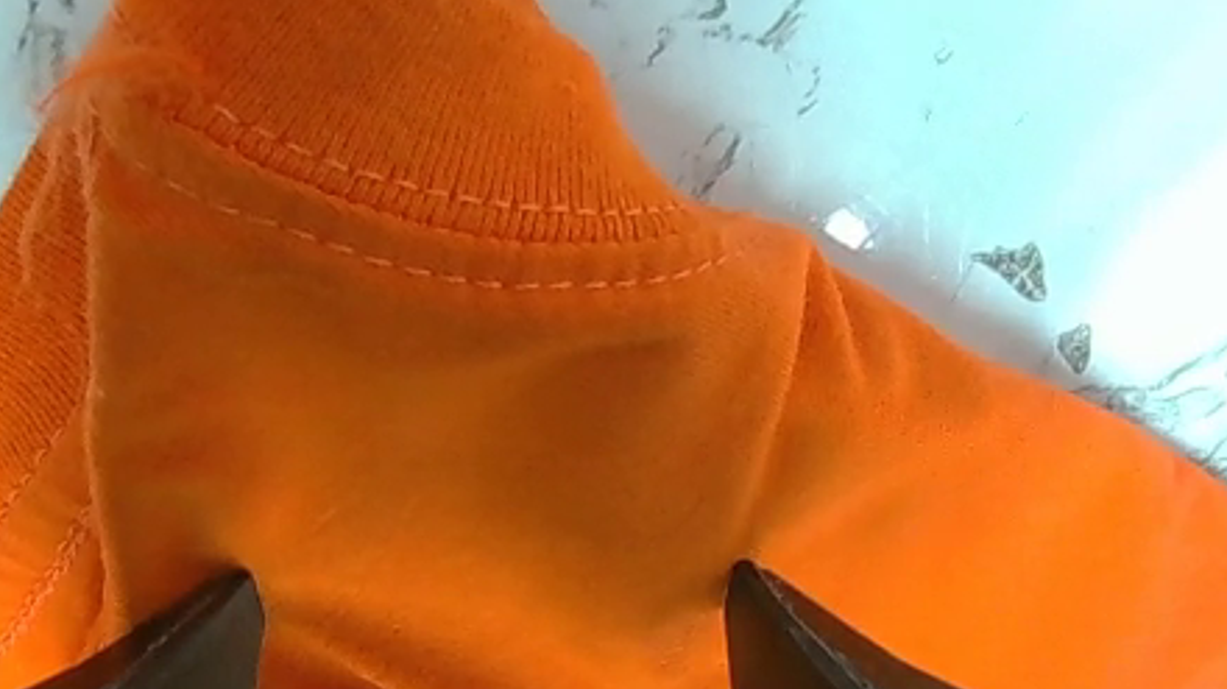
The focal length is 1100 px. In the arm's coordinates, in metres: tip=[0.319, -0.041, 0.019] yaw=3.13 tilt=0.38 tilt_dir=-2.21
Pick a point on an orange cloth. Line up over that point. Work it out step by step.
Orange cloth: pixel (336, 305)
Going straight down, the gripper lands at: (485, 598)
Offset right in the image ~ -0.018 m
Offset up in the image ~ 0.048 m
Image right, in the arm's axes = (cos(yaw), sin(yaw)) = (cos(3.13), sin(3.13)) = (-1.000, 0.012)
Image up, in the arm's axes = (-sin(yaw), cos(yaw)) = (-0.012, -1.000)
Move = offset right * image right + offset up * image up = -0.018 * (-1.000, 0.012) + 0.048 * (-0.012, -1.000) = (0.017, -0.048) m
Target = tip + move = (0.319, -0.041) + (0.017, -0.048) = (0.336, -0.089) m
Distance to move = sqrt(0.017**2 + (-0.048)**2) = 0.051 m
Lined up before the move (within 0.02 m)? 0.051 >= 0.02, so no
